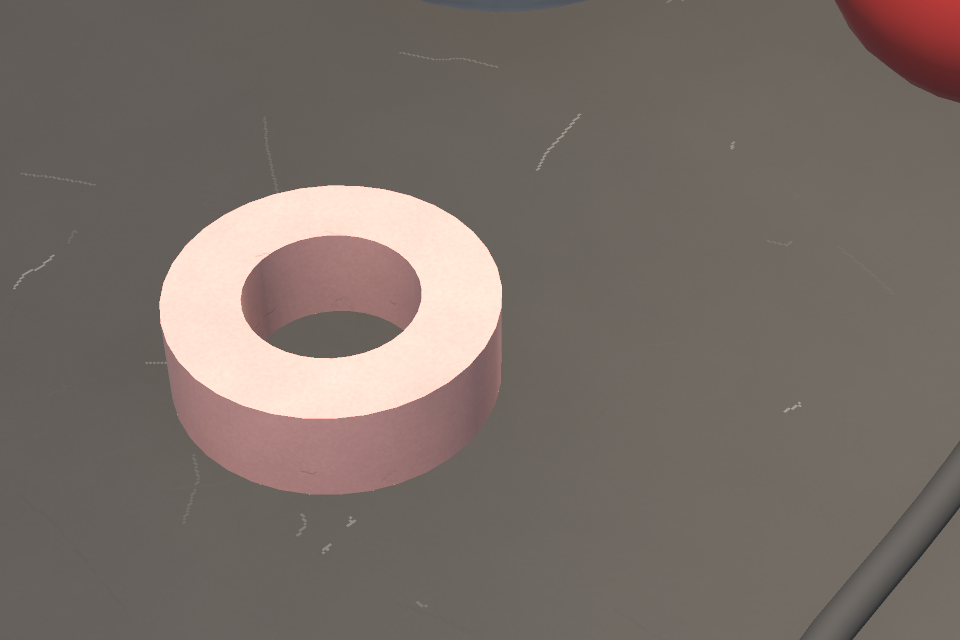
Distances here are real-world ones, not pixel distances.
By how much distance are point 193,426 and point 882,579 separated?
12.1 cm

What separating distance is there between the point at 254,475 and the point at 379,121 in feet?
0.34

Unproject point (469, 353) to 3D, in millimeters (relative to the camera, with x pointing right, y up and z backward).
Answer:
(-2, -6, -336)

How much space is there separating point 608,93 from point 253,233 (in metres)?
0.10

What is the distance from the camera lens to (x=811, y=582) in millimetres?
324

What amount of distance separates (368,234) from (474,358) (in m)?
0.04

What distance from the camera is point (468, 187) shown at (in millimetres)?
397

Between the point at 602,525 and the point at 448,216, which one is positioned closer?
the point at 602,525

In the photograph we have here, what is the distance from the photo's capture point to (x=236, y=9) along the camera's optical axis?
443 millimetres

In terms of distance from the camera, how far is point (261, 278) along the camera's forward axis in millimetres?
355

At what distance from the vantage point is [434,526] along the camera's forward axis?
332 millimetres

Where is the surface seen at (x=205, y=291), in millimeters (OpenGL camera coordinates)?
(-49, 5, -347)

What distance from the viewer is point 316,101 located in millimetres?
418

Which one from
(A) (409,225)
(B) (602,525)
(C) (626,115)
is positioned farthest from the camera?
(C) (626,115)

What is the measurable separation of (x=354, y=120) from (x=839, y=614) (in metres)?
0.16

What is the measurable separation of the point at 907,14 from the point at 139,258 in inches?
6.21

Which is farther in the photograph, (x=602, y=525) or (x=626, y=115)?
(x=626, y=115)

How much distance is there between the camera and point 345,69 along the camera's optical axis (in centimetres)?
42.7

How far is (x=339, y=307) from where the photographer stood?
37.0cm

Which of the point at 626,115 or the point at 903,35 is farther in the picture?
the point at 626,115

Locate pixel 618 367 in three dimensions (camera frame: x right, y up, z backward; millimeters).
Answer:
(25, -9, -360)

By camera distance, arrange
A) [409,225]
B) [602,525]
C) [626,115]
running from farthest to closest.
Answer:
[626,115] → [409,225] → [602,525]

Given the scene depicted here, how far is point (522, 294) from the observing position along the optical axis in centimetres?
37.4
